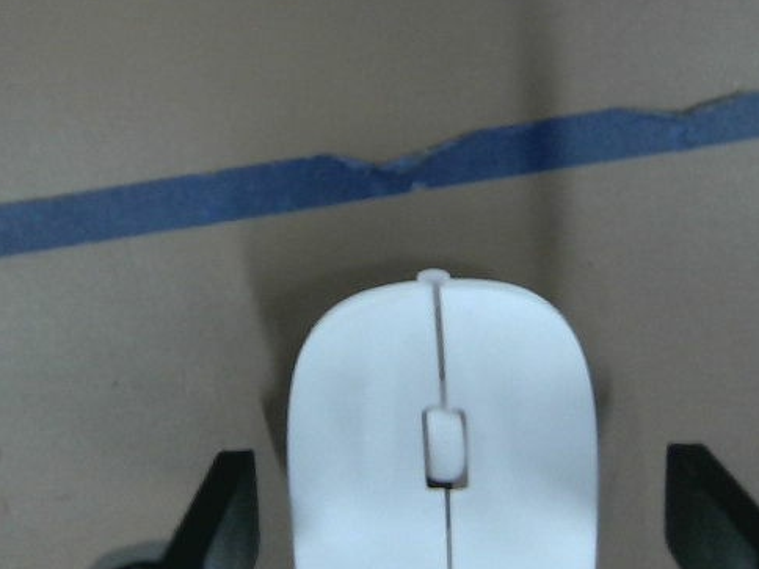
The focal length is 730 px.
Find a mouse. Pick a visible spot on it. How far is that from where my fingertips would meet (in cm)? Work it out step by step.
Where the fingertips would meet: at (456, 467), depth ≈ 16.0 cm
Mouse: at (443, 444), depth ≈ 12.8 cm
Ahead = object depth - fingertip depth = 12.8 - 16.0 = -3.2 cm
Right of the fingertips ≈ -0.5 cm
Down from the fingertips ≈ -1.6 cm
Straight-line distance = √(ahead² + right² + down²) = √((-3.2)² + (-0.5)² + (-1.6)²) = 3.6 cm
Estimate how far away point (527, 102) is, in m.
0.133
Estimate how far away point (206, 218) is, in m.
0.136
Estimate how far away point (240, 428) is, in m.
0.152
